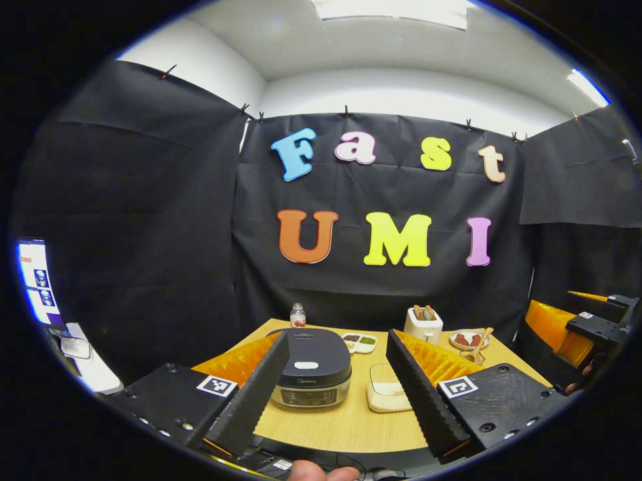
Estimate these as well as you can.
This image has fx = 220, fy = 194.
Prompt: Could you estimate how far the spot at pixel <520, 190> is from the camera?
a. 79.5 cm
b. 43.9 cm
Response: a

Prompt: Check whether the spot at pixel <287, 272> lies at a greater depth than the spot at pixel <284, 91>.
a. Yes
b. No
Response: b

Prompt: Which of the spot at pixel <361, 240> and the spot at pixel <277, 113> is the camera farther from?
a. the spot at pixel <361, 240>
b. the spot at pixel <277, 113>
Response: b

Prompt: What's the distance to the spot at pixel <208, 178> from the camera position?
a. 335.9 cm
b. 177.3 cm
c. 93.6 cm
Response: c

